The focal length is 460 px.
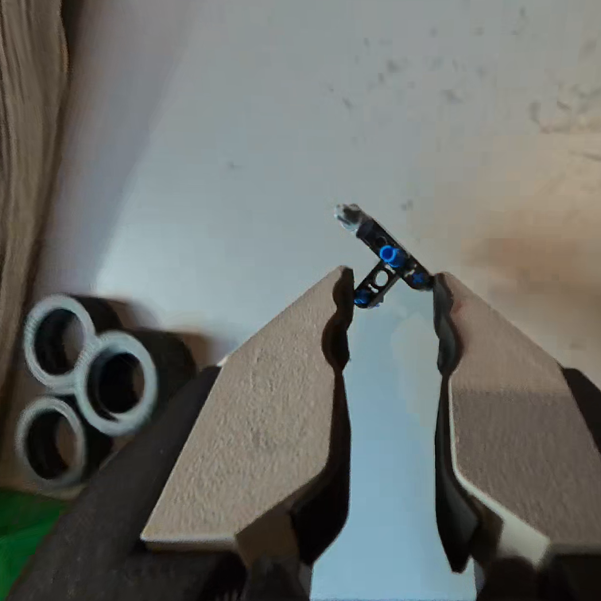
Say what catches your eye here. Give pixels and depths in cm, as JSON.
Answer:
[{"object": "small black beam assembly", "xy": [384, 263], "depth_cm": 14.2}]

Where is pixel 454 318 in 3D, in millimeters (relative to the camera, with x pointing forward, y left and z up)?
(103, -37, -5)

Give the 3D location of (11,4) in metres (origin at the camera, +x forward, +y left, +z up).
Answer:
(0.231, 0.115, 0.123)

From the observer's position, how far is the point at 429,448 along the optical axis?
16.3 centimetres

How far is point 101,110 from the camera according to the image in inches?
9.75

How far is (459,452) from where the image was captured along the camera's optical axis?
2.79 inches

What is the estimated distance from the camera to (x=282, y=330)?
0.107m

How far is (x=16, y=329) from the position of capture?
0.856 feet

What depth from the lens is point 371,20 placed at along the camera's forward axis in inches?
7.22

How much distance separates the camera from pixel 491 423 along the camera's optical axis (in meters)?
0.075

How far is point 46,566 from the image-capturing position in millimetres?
67
